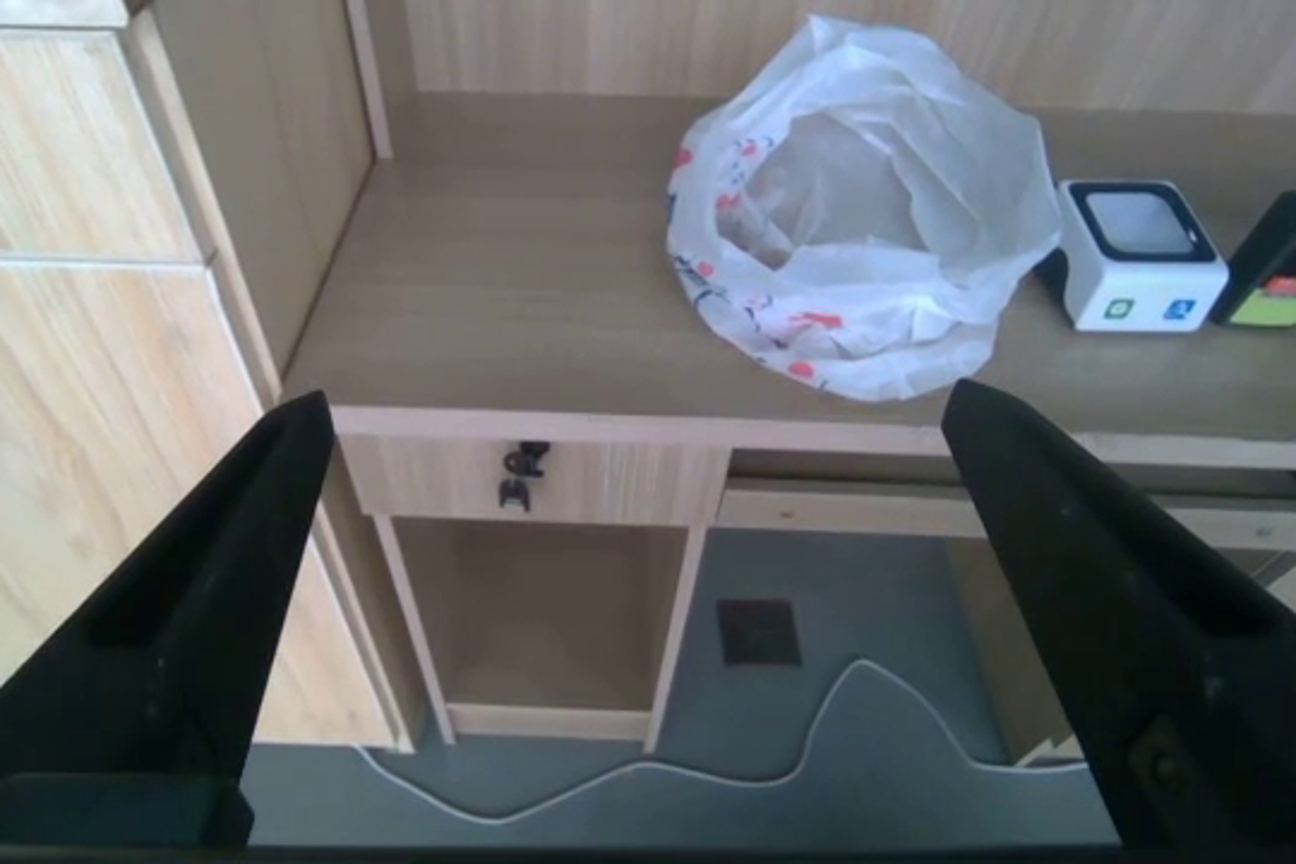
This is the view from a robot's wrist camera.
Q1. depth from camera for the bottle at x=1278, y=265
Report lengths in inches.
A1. ~22.4 in

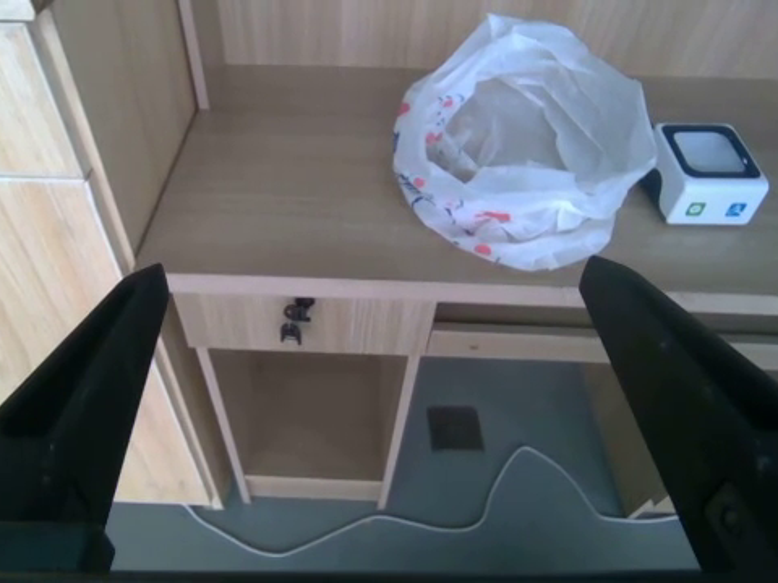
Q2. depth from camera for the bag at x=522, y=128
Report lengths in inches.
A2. ~27.0 in

